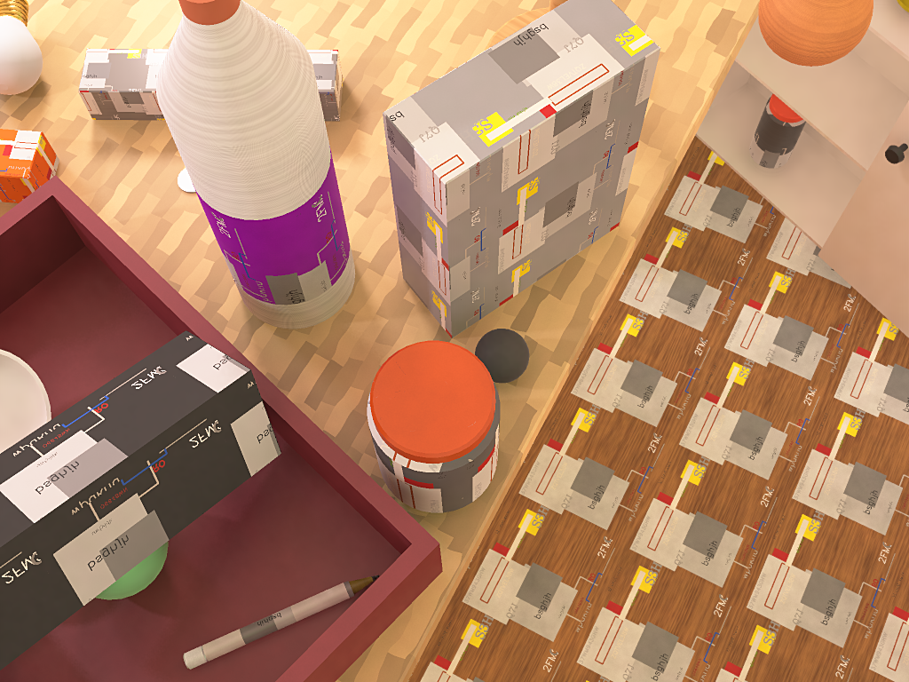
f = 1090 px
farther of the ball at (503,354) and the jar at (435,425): the ball
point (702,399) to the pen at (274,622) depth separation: 108 centimeters
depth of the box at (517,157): 64 centimeters
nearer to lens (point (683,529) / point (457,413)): point (457,413)
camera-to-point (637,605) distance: 165 centimeters
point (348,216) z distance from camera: 84 centimeters
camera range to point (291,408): 70 centimeters
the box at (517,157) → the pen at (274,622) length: 33 centimeters
